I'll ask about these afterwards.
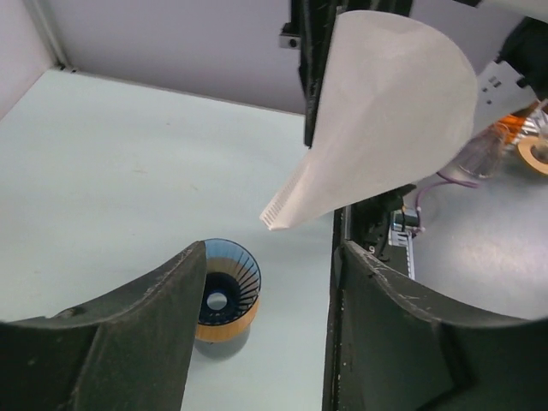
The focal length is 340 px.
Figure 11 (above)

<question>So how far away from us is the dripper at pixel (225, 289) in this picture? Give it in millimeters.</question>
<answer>414 millimetres</answer>
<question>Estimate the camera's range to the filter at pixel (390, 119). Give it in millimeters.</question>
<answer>145 millimetres</answer>
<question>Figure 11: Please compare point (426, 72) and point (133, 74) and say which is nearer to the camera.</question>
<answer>point (426, 72)</answer>
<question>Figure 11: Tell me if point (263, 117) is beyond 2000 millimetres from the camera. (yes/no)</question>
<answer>no</answer>
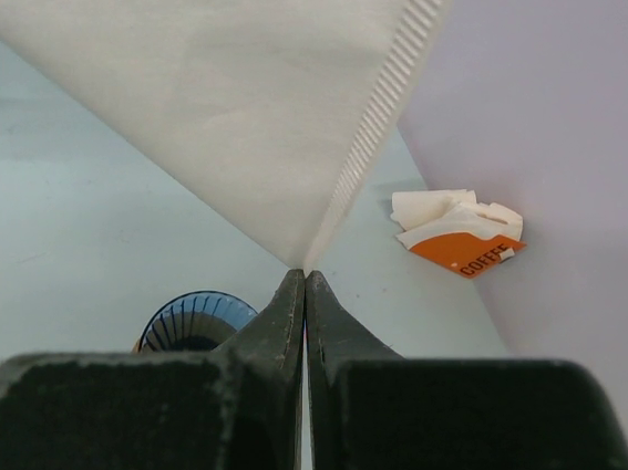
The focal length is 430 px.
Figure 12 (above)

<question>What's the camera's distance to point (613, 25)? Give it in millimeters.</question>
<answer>558 millimetres</answer>
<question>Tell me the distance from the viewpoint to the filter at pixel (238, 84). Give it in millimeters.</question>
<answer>161 millimetres</answer>
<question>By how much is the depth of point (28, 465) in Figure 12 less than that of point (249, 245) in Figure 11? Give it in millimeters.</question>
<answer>564 millimetres</answer>
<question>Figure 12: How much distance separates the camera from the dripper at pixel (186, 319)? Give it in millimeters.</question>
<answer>325 millimetres</answer>
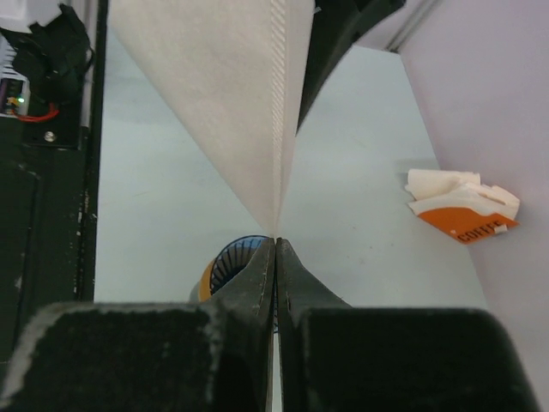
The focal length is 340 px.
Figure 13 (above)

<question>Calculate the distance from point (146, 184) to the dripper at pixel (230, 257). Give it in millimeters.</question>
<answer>253 millimetres</answer>
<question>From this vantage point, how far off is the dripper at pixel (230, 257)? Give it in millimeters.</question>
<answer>345 millimetres</answer>
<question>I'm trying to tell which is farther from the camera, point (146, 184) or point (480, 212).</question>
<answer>point (480, 212)</answer>
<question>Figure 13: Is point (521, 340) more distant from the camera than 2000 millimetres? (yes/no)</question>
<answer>no</answer>
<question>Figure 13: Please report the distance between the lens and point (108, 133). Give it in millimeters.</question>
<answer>535 millimetres</answer>
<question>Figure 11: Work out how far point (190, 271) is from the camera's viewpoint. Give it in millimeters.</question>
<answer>120 millimetres</answer>
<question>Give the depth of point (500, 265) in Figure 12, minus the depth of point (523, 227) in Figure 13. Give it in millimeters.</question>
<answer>103 millimetres</answer>
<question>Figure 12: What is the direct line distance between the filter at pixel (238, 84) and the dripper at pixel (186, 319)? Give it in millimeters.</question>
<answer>214 millimetres</answer>
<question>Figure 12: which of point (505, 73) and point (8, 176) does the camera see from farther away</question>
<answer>point (505, 73)</answer>
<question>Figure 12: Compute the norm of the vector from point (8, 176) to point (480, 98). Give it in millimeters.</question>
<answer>695 millimetres</answer>
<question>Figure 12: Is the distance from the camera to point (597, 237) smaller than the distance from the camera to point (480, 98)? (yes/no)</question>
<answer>yes</answer>
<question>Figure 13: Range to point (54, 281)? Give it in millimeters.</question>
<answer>428 millimetres</answer>
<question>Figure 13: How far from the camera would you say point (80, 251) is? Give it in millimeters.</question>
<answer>456 millimetres</answer>
